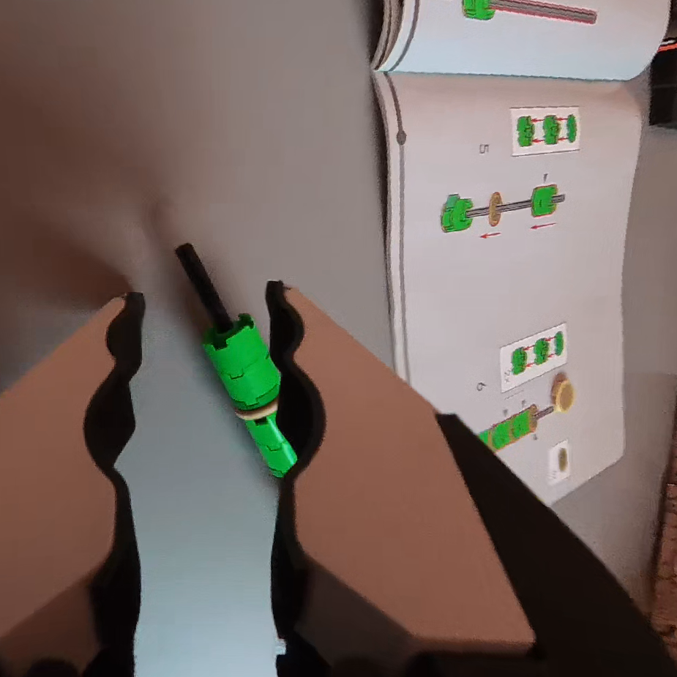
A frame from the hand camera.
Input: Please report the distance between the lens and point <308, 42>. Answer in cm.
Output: 18.3 centimetres
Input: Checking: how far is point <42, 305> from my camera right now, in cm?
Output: 12.9 centimetres
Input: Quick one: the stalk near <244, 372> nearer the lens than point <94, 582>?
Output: no
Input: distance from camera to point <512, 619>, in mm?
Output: 71 millimetres
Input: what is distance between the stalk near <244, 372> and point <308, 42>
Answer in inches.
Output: 4.1 inches
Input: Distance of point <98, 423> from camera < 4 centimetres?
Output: no
